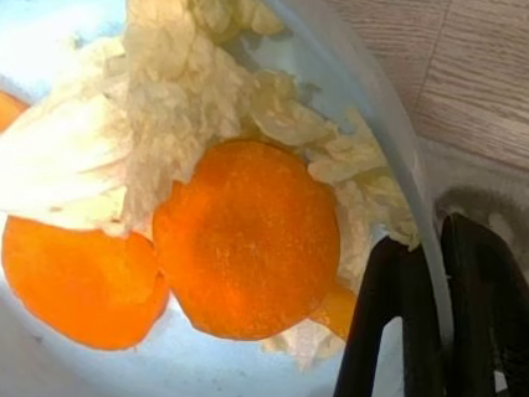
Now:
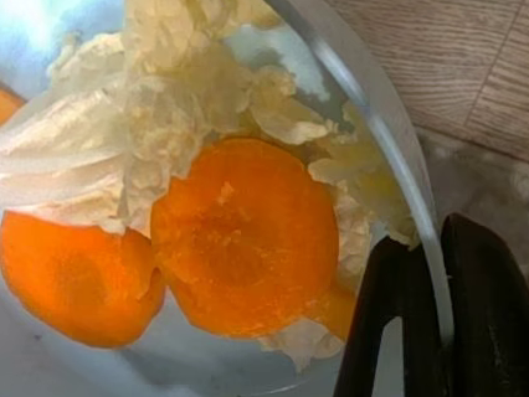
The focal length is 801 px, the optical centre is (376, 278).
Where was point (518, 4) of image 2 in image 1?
[446, 2]
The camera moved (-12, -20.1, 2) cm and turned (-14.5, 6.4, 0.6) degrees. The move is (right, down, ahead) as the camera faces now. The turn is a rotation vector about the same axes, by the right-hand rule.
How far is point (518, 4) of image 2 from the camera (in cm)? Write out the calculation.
Same point in image 1: (446, 2)
Lens distortion: small
Corrected for the turn = (446, 2) rotated by (14.5, -6.4, -0.6) degrees = (355, -251)
Shift in y = -251 - 4 = -255 px
Pixels from centre = -251 - 278 = -529 px
Depth = (focal length * move down - pixels from centre * move ahead) / shift = (801 * (-20.1) - (-529) * 2) / (-255) = (-16100.1 - (-1058)) / (-255) = -15042.1 / (-255) = 59.0 cm
